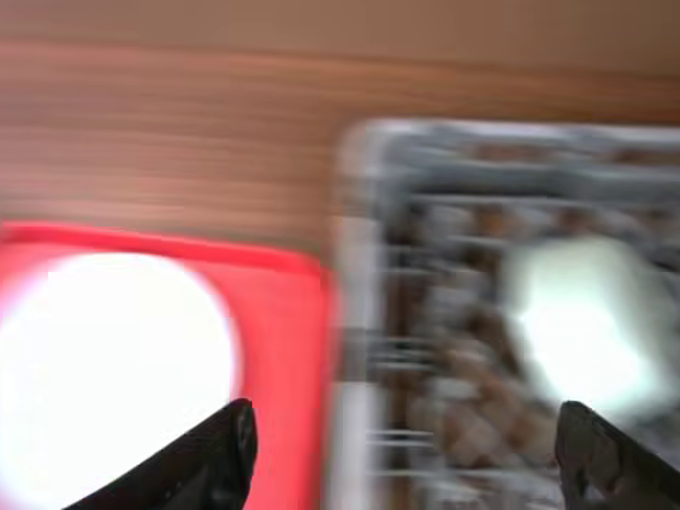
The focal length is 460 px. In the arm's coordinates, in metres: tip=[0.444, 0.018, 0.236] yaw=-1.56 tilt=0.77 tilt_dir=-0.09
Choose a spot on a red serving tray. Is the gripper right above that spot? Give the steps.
Red serving tray: at (274, 285)
Going straight down, the gripper lands at: (377, 416)
Gap right in the image ≈ -0.079 m
Gap up in the image ≈ 0.094 m
Image right, in the arm's axes = (cos(yaw), sin(yaw)) = (cos(-1.56), sin(-1.56)) = (0.011, -1.000)
Image up, in the arm's axes = (-sin(yaw), cos(yaw)) = (1.000, 0.011)
Move = gap right × image right + gap up × image up = -0.079 × (0.011, -1.000) + 0.094 × (1.000, 0.011) = (0.093, 0.080) m
New position = tip + move = (0.444, 0.018) + (0.093, 0.080) = (0.537, 0.098) m
Length of the move = √(0.093² + 0.080²) = 0.123 m
Lined up (within 0.02 m)? 0.123 ≥ 0.02, so no
